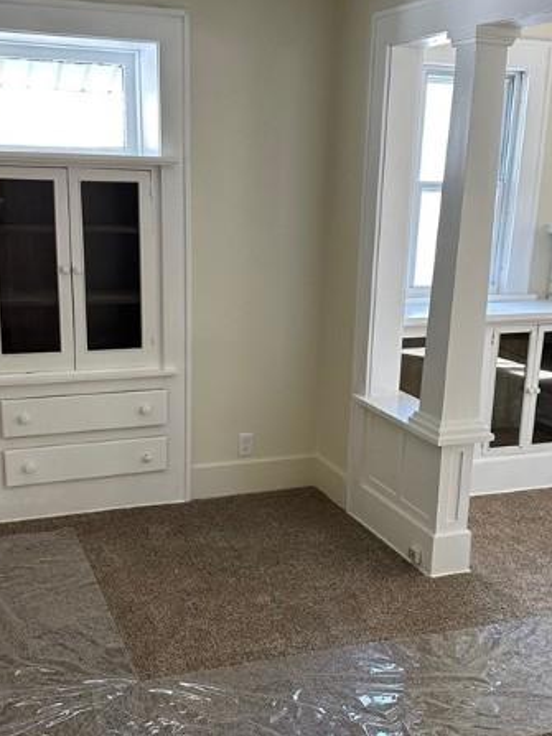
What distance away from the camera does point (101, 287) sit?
4133mm

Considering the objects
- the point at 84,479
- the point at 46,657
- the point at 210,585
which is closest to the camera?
the point at 46,657

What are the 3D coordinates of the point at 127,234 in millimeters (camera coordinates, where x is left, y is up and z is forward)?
(663, 594, 4122)

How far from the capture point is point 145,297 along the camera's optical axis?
4.19 meters

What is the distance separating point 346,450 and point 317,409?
1.21 feet

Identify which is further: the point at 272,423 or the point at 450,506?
the point at 272,423

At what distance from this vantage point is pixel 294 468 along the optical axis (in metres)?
4.65

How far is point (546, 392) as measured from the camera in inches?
185

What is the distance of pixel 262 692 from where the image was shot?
283cm

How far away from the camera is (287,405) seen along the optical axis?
4.58 meters

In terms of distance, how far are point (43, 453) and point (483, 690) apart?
87.6 inches

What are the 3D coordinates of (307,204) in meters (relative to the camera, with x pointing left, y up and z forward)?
(-0.15, 0.78, 4.40)

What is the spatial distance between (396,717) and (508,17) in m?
2.29

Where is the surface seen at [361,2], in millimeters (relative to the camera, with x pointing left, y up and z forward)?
(-374, 1589, 4037)

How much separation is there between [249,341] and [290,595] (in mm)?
1397

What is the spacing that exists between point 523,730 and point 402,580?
102cm

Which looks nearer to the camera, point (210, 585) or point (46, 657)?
point (46, 657)

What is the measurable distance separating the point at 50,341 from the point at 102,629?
1429 mm

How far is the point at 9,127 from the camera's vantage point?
4.00 m

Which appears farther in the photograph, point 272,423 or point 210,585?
point 272,423

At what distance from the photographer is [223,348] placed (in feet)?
14.4

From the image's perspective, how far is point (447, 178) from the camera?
3485mm

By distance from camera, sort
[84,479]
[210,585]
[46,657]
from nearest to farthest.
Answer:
[46,657], [210,585], [84,479]
